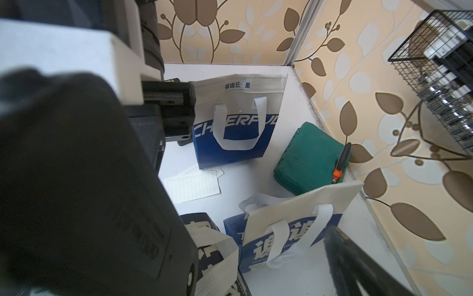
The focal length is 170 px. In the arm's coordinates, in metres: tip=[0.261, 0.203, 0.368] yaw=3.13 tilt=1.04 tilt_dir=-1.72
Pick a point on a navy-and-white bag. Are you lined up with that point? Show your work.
Navy-and-white bag: at (237, 99)
Spot straight below the gripper: (207, 252)
Offset right in the image ~ 0.019 m
Offset up in the image ~ 0.239 m
Image right, in the arm's axes = (cos(yaw), sin(yaw)) = (cos(3.13), sin(3.13)) = (-1.000, 0.012)
Image up, in the arm's axes = (-sin(yaw), cos(yaw)) = (-0.012, -1.000)
Move = offset right * image right + offset up * image up = 0.019 * (-1.000, 0.012) + 0.239 * (-0.012, -1.000) = (-0.022, -0.239) m
Target = tip + move = (0.261, 0.203) + (-0.022, -0.239) = (0.239, -0.036) m
Length of the move = sqrt((-0.022)**2 + (-0.239)**2) = 0.240 m
Lined up (within 0.02 m)? 0.240 >= 0.02, so no
